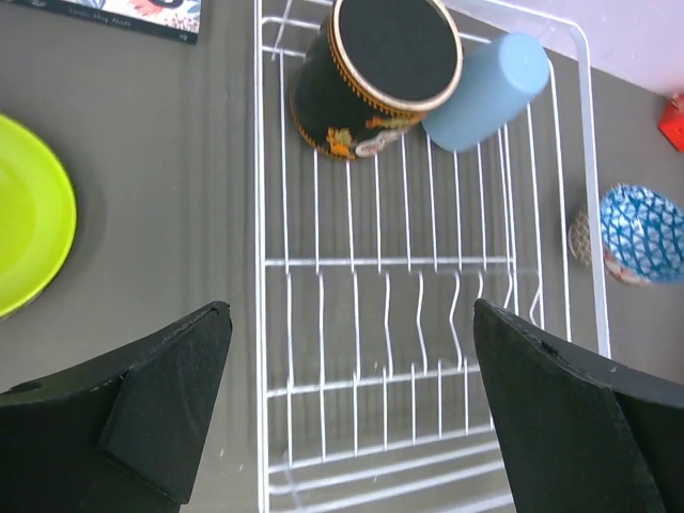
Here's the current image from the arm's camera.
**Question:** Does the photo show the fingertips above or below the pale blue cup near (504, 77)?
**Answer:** In the photo, the fingertips are below the pale blue cup near (504, 77).

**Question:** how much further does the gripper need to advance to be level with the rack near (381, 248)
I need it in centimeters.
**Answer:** I'd say 18.9 centimeters.

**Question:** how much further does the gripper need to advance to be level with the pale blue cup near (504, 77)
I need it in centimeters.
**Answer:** I'd say 24.1 centimeters.

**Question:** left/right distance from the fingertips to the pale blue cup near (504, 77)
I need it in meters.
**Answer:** About 0.122 meters right, I think.

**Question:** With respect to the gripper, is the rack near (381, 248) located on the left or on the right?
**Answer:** Looks like right.

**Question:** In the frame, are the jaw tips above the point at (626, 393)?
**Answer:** Yes.

